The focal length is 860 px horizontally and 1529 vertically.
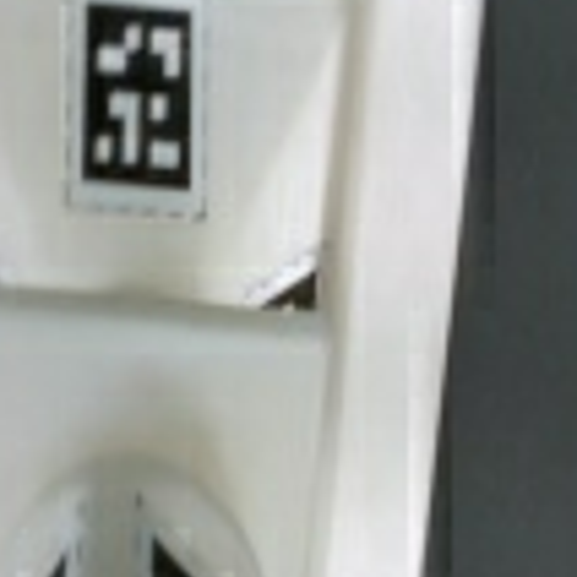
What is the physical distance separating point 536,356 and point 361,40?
0.254ft

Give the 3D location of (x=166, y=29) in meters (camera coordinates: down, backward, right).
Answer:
(-0.029, -0.170, -0.024)

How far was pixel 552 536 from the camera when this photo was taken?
0.747ft

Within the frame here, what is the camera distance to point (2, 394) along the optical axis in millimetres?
138

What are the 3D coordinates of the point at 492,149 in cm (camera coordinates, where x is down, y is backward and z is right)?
(-1.8, -20.6, 4.7)

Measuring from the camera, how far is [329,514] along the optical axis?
0.598ft

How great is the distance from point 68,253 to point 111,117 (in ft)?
0.058

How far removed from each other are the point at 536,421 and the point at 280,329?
98 millimetres

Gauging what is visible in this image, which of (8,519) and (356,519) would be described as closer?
(8,519)

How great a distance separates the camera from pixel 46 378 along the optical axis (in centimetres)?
13.9

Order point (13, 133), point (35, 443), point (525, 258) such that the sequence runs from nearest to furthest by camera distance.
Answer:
1. point (35, 443)
2. point (13, 133)
3. point (525, 258)

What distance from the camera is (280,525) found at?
152 millimetres

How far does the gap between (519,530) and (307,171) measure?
0.087 meters

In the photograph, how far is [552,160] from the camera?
209mm

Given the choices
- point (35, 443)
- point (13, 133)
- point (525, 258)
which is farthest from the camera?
point (525, 258)

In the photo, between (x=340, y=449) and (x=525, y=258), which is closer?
(x=340, y=449)

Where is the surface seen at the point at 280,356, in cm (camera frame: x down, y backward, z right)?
(0.7, -14.7, -0.1)

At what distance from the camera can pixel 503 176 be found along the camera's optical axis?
0.208 meters

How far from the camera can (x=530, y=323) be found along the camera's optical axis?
216mm

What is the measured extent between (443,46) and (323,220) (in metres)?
0.031

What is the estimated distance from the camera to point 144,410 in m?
0.143

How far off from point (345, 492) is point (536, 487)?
2.61 inches

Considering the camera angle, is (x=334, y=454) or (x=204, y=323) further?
(x=334, y=454)
